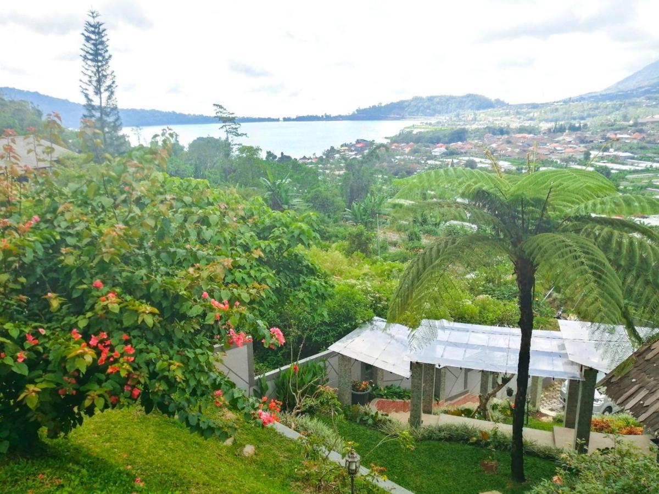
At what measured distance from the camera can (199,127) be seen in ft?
166

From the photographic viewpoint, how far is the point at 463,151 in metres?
37.8

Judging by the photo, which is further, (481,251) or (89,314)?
(481,251)

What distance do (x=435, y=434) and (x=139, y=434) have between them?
455 centimetres

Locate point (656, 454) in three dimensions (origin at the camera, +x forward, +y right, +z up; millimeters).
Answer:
(4895, 3278, -2084)

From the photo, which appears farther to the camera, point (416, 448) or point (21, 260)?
point (416, 448)

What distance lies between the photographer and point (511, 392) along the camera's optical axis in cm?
936

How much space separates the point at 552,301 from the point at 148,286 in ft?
46.5

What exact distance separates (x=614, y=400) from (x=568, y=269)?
2.23 meters

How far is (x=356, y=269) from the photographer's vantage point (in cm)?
1544

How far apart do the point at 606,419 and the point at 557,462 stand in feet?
8.54

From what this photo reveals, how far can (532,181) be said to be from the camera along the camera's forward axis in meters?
5.29

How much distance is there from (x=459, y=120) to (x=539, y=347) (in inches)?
2532

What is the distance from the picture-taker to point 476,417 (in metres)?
8.59

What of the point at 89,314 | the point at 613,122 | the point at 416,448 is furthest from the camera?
the point at 613,122

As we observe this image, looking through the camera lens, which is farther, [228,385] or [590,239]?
[590,239]

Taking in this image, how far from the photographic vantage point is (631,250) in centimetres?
513

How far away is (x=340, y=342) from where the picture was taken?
896cm

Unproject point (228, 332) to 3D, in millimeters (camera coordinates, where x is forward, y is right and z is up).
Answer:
(4141, -859, -729)

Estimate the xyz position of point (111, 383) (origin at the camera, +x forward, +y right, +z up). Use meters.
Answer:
(3.07, -1.37, -0.86)

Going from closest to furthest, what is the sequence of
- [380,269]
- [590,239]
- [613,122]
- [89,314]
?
[89,314]
[590,239]
[380,269]
[613,122]

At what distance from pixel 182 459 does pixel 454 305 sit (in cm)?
350

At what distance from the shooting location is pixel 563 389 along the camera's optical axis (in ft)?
34.1
